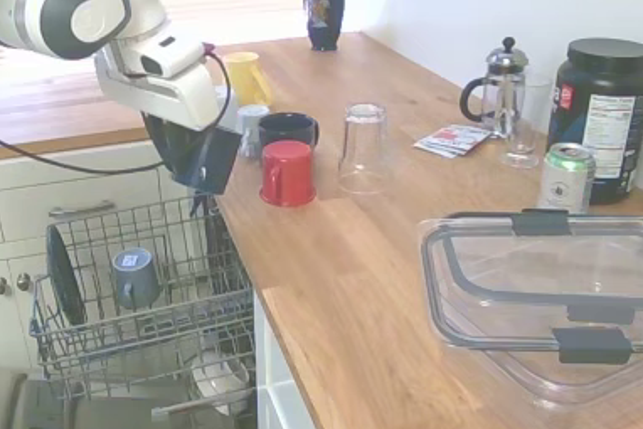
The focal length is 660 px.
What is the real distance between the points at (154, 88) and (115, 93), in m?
0.094
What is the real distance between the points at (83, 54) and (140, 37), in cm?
8.6
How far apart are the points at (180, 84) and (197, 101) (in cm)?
3.1
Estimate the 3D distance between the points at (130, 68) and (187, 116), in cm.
8.9
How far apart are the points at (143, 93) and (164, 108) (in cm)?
3.7
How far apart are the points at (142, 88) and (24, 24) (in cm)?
18.6
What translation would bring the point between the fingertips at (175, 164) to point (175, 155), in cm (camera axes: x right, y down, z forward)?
0.2, -1.2, -2.8
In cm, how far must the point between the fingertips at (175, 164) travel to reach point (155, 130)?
6.3
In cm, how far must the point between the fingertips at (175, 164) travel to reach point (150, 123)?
7.3
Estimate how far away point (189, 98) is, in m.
0.772
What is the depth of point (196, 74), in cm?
77.8
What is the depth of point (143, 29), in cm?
76.8
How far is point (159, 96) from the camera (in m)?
0.819
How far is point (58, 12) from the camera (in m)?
0.671
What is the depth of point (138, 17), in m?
0.762
